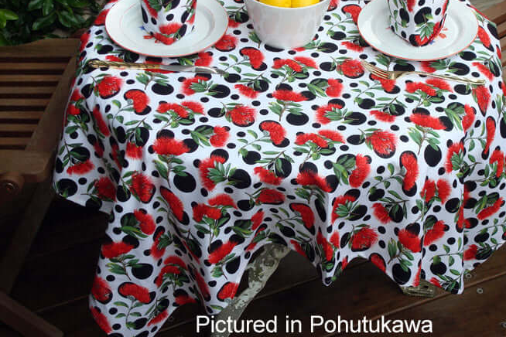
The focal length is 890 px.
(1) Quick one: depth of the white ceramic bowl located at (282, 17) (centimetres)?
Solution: 152.3 centimetres
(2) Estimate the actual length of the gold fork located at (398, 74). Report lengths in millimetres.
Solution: 216 millimetres
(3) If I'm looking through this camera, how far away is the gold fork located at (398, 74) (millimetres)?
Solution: 1552 millimetres
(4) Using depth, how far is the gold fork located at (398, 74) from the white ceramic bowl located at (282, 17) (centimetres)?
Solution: 22.6 centimetres
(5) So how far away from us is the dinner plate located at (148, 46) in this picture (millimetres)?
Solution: 1563 millimetres
